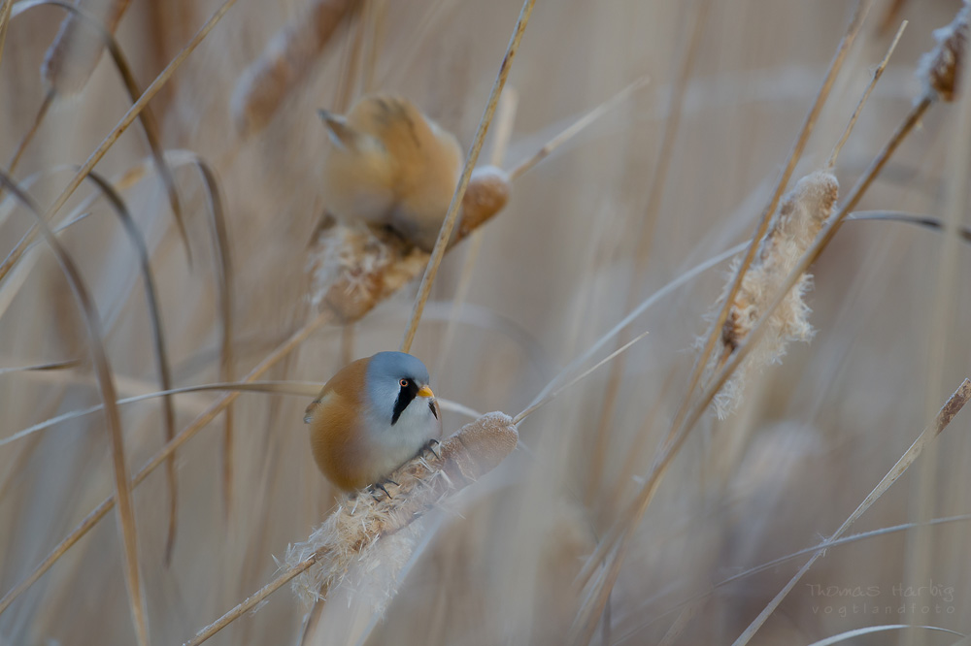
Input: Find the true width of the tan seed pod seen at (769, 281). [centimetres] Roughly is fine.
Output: About 3 centimetres.
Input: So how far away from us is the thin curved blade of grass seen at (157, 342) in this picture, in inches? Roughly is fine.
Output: About 15 inches.
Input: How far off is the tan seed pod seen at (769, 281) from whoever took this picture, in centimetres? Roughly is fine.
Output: About 39 centimetres.
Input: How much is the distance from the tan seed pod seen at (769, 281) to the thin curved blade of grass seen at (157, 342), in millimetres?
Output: About 285 millimetres.
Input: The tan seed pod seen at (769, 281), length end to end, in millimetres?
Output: About 121 millimetres.
